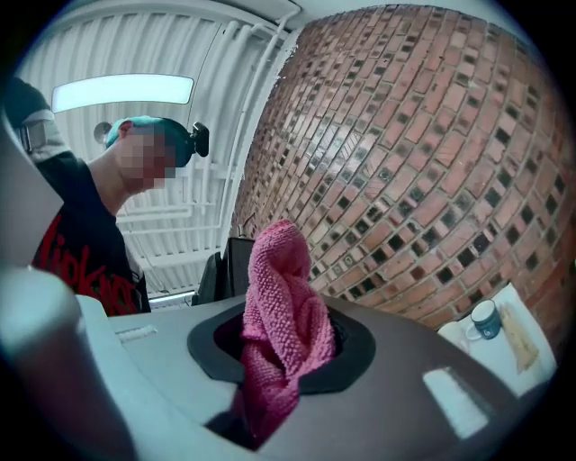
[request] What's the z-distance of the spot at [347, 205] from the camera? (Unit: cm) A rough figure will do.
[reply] Around 52 centimeters
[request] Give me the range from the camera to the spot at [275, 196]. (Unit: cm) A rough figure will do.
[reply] Around 91 centimeters
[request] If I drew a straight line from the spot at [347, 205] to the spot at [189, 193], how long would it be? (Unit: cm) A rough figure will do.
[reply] Around 164 centimeters
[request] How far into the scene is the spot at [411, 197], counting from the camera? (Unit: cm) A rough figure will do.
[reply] Around 33 centimeters
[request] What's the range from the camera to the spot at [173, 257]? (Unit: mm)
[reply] Around 2264 millimeters
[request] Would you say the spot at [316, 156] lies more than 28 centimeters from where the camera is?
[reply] Yes
